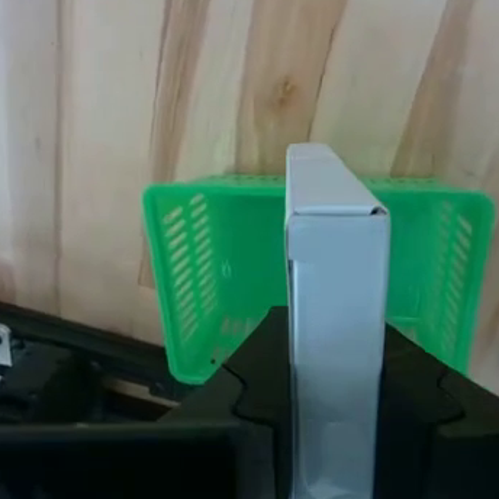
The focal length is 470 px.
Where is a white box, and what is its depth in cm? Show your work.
Location: (337, 215)
Opposite edges: (290, 322), (383, 322)
Span in the image = 383 - 290 = 93 px
Physical span ≈ 1.4 cm
Distance from the camera = focal length × physical span / span in the image = 470 × 1.4 / 93 = 7.1 cm
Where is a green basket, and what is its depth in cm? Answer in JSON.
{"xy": [213, 218], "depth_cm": 27.1}
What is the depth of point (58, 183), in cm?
28.9
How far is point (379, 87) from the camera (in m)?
0.237
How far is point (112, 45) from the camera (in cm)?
24.8
